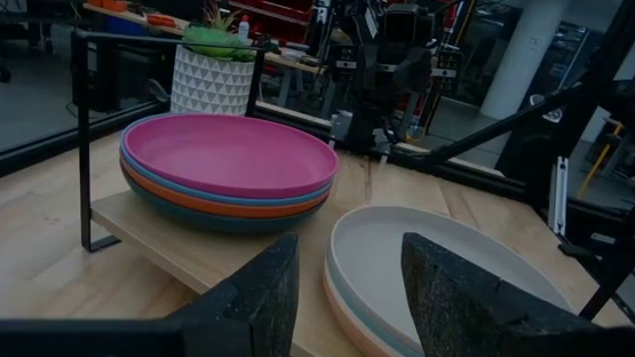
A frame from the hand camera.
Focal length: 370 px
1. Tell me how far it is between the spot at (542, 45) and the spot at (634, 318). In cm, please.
About 426.0 cm.
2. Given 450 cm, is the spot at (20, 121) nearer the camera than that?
Yes.
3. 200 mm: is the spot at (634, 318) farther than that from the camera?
Yes.
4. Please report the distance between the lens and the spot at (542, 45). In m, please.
It's 3.866 m away.
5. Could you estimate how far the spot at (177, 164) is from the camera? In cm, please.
Maybe 34.0 cm.
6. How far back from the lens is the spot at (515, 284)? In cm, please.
About 31.8 cm.
